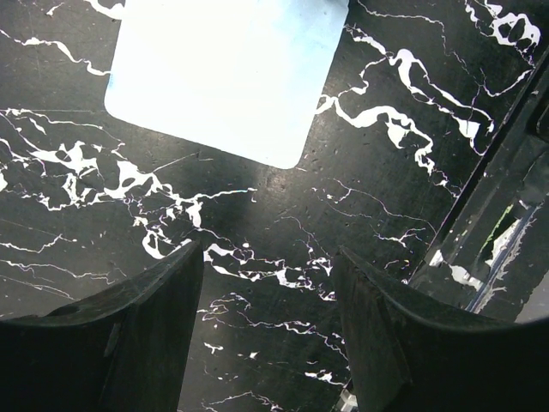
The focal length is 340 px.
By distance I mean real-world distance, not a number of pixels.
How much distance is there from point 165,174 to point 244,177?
0.180 feet

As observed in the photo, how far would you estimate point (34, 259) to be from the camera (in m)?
0.23

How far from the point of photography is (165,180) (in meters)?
0.23

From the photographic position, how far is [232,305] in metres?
0.27

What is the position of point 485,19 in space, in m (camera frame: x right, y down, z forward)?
(0.159, -0.138, 0.243)

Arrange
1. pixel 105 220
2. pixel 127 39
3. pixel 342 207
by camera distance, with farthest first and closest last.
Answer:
pixel 342 207
pixel 105 220
pixel 127 39

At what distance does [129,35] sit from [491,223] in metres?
0.32

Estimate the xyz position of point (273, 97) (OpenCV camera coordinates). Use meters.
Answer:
(0.003, -0.076, 0.231)

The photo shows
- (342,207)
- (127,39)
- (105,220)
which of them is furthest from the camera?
(342,207)

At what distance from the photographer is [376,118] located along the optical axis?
0.25 metres

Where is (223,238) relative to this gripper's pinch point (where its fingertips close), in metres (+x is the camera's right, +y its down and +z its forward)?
(-0.031, 0.004, 0.102)

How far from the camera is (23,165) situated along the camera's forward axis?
0.706ft

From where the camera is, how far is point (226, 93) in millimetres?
225

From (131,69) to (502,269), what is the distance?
34.5 centimetres

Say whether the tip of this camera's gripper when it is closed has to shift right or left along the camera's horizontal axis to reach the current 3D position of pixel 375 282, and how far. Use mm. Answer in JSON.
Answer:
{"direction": "right", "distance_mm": 33}

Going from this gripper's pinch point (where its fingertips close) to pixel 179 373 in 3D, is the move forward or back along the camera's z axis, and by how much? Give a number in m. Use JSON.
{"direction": "back", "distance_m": 0.034}

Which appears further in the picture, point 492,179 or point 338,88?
point 492,179

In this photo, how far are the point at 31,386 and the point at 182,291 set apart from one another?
67mm

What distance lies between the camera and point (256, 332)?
0.28m

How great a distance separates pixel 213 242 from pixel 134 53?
0.14 meters

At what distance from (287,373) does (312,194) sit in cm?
16.1

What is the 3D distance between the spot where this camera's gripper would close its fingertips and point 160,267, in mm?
51

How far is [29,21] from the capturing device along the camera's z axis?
0.20 metres

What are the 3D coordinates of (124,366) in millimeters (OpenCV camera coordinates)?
(-31, 34, 72)

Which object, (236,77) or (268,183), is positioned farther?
(268,183)

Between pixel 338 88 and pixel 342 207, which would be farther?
pixel 342 207

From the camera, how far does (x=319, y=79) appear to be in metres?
0.23
